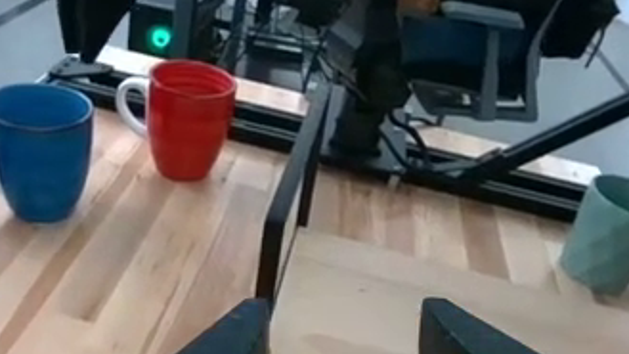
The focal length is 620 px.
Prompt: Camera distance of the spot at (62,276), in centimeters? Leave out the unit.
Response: 49.7

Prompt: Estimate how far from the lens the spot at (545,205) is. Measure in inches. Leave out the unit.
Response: 29.8

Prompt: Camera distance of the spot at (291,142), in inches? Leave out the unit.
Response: 29.5

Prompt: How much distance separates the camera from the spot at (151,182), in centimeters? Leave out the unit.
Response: 64.0

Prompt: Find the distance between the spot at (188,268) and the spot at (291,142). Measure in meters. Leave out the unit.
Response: 0.257

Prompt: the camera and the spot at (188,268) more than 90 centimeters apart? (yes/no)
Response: No.

